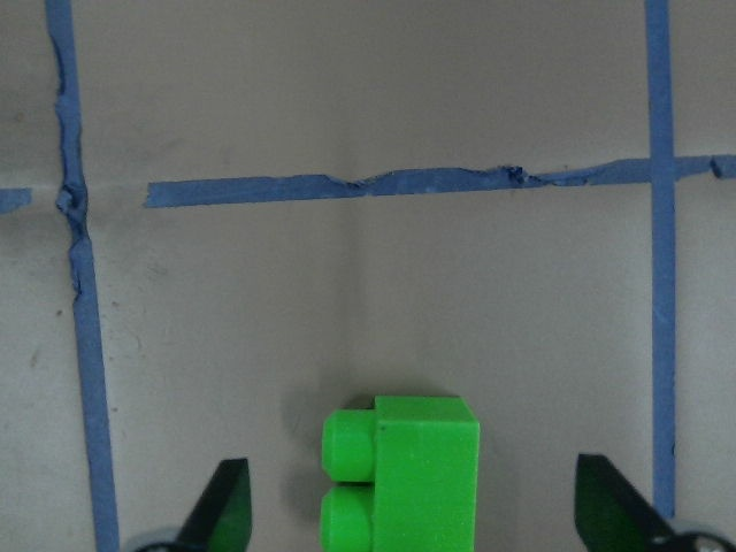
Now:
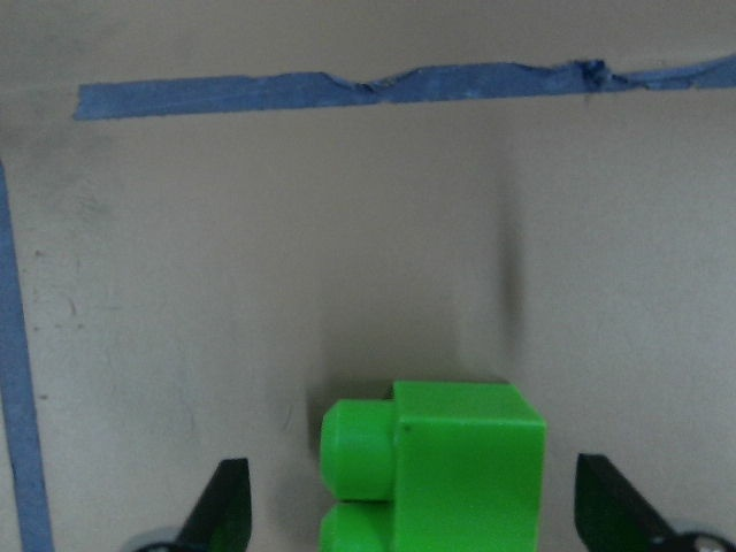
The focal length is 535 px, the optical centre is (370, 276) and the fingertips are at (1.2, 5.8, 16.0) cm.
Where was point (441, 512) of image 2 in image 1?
[407, 489]
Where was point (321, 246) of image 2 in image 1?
[322, 298]
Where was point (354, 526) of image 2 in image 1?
[346, 502]
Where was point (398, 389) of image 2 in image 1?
[377, 401]
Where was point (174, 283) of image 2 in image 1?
[214, 325]
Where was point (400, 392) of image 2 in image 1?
[379, 403]
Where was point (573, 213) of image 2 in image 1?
[504, 273]
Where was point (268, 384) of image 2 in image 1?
[282, 399]
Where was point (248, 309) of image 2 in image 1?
[268, 344]
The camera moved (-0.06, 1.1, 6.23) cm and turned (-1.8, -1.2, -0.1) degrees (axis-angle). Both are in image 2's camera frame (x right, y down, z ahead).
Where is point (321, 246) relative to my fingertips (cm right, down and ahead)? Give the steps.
In image 1: (322, 298)
Lens distortion: small
With the camera's turn undone = (322, 298) rotated by (1.8, 1.2, 0.1) degrees = (333, 281)
Shift in y = 281 - 246 = 35 px
Pixels from centre = 281 - 276 = 5 px
Depth = (focal length · move down - pixels from centre · move ahead) / shift = (535 · 1.1 - 5 · 6.23) / 35 = (588.5 - 31.15) / 35 = 557.35 / 35 = 15.9 cm
Right of the camera = (x - centre x) · depth / focal length = (321 - 370) · 15.9 / 535 = -1.5 cm
Down from the camera = (y - centre y) · depth / focal length = (246 - 276) · 15.9 / 535 = -0.9 cm
Offset = (right, down, depth) - fingertips = (-1.5, -0.9, 15.9) - (1.2, 5.8, 16.0) = (-2.7, -6.7, -0.1) cm
Would closing now pinch that exact spot? no
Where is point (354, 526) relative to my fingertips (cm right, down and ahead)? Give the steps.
In image 1: (346, 502)
Lens distortion: small
With the camera's turn undone = (346, 502) rotated by (1.8, 1.2, 0.1) degrees = (357, 482)
Shift in y = 482 - 526 = -44 px
Pixels from centre = 482 - 276 = 206 px
Depth = (focal length · move down - pixels from centre · move ahead) / shift = (535 · 1.1 - 206 · 6.23) / (-44) = (588.5 - 1283.38) / (-44) = -694.88 / (-44) = 15.8 cm
Right of the camera = (x - centre x) · depth / focal length = (354 - 370) · 15.8 / 535 = -0.5 cm
Down from the camera = (y - centre y) · depth / focal length = (526 - 276) · 15.8 / 535 = 7.4 cm
Offset = (right, down, depth) - fingertips = (-0.5, 7.4, 15.8) - (1.2, 5.8, 16.0) = (-1.7, 1.6, -0.2) cm
Would closing now pinch that exact spot? maybe
